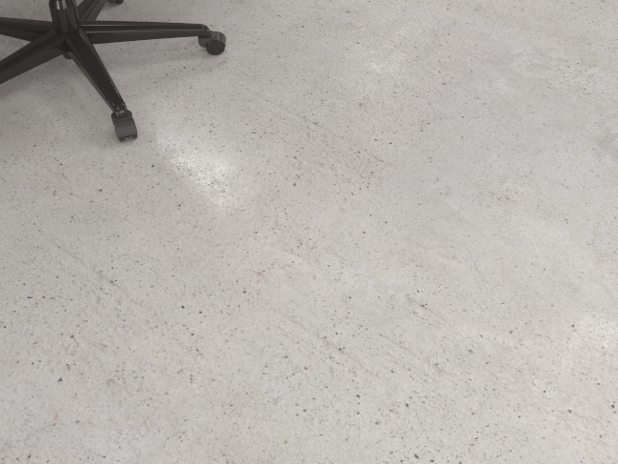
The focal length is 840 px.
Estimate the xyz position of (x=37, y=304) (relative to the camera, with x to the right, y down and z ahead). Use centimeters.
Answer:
(-54, 14, 174)

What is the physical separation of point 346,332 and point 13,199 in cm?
85

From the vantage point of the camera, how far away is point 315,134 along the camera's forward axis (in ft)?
7.03

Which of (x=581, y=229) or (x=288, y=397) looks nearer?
(x=288, y=397)

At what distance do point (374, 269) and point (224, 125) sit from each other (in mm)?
631

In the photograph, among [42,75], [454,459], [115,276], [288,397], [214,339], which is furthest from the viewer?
[42,75]

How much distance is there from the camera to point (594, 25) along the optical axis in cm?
254

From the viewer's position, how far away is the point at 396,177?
2.01m

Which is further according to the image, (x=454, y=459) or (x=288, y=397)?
(x=288, y=397)

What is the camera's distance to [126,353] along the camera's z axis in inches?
64.8

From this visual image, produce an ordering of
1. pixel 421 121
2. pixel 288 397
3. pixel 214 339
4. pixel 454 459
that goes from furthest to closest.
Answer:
pixel 421 121
pixel 214 339
pixel 288 397
pixel 454 459

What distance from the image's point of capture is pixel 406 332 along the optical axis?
1.66m

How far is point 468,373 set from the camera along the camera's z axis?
1.59 metres

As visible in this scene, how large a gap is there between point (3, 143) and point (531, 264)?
1.31 m

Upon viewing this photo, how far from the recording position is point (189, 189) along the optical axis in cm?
199

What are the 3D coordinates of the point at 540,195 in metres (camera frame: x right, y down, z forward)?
(0.55, -0.08, 1.95)

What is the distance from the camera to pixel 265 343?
1654 millimetres

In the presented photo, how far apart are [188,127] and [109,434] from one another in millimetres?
903

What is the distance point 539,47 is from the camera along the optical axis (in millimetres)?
2445

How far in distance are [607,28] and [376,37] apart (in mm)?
722

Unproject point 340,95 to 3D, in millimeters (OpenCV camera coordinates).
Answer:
(85, -369, 2268)

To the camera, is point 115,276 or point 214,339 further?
point 115,276

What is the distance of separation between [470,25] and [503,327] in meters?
1.21
